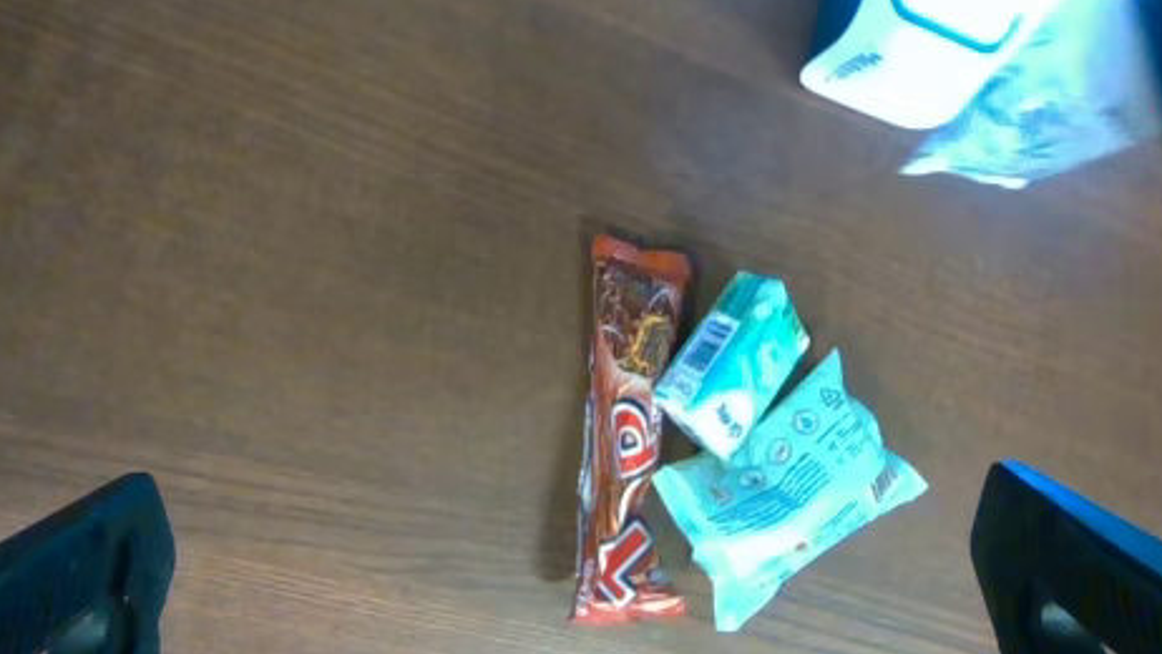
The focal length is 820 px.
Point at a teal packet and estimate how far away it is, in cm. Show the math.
Location: (763, 509)
Endpoints: (695, 552), (877, 427)
Apparent span = √((877 - 695)² + (552 - 427)²) = 221 px
Actual span ≈ 10.7 cm
Distance from the camera = focal length × actual span / apparent span = 820 × 10.7 / 221 = 39.7 cm
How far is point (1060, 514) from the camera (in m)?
0.080
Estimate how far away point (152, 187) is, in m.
0.344
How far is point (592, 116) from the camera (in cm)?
40.6
